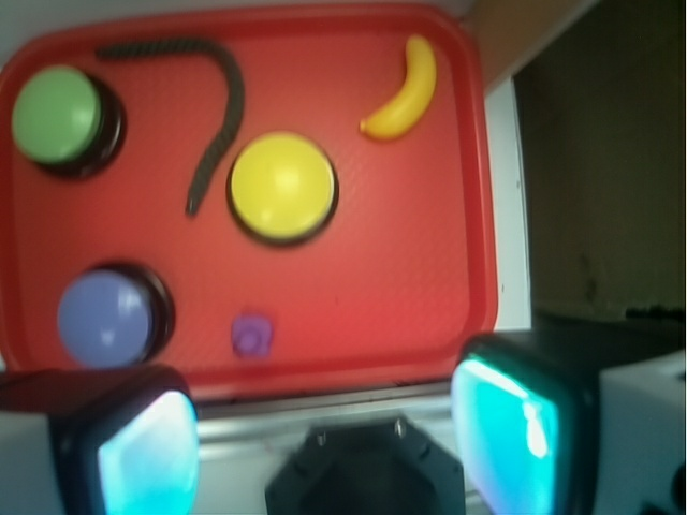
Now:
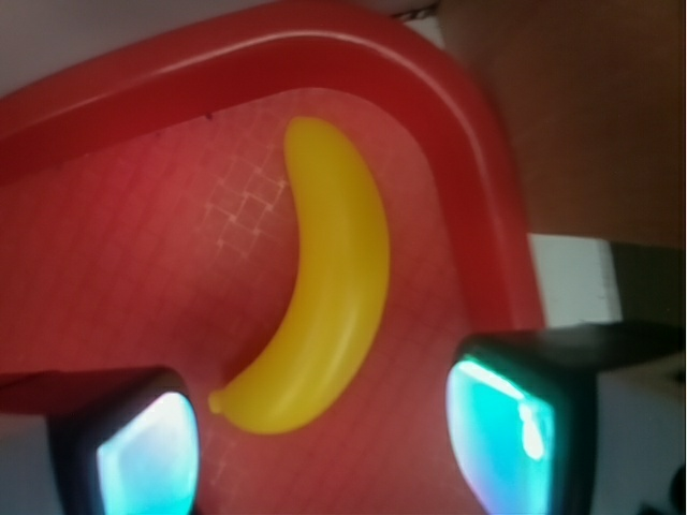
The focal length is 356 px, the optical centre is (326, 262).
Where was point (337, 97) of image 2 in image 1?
[444, 56]
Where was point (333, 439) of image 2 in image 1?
[414, 187]
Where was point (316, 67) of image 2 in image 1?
[440, 42]
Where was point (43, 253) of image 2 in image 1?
[321, 79]
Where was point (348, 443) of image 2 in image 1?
[420, 191]
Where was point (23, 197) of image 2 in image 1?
[318, 57]
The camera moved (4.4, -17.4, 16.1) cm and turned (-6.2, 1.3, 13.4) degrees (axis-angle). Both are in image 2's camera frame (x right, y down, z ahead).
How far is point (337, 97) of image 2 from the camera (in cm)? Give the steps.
Match in image 1: (444, 56)
Lens distortion: too large to triangulate
Estimated depth ≈ 11.9 cm
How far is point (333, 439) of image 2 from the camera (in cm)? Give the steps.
Match in image 1: (414, 187)
Lens distortion: small
With the camera's turn undone = (414, 187) rotated by (6.2, -1.3, -13.4) degrees = (383, 128)
Shift in y = 128 - 439 = -311 px
Pixels from centre = 128 - 262 = -134 px
Depth = (focal length · move down - pixels from centre · move ahead) / shift = (356 · (-17.4) - (-134) · 16.1) / (-311) = (-6194.4 - (-2157.4)) / (-311) = -4037 / (-311) = 13.0 cm
